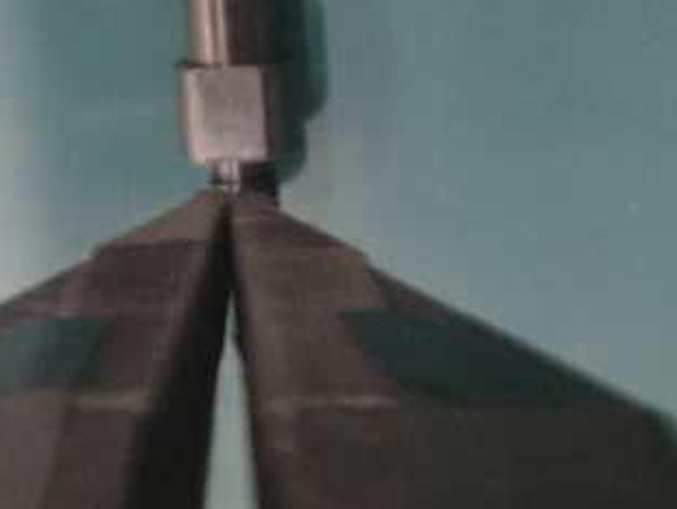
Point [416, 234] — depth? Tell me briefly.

The depth of point [416, 234] is 24.0 cm.

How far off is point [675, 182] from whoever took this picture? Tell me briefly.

The camera is separated from point [675, 182] by 23.2 cm.

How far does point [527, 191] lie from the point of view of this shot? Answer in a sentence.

The distance between the camera and point [527, 191] comes out to 23.6 cm.

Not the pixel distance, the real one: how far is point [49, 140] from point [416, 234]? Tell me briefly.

The distance from point [49, 140] to point [416, 234] is 6.5 cm.

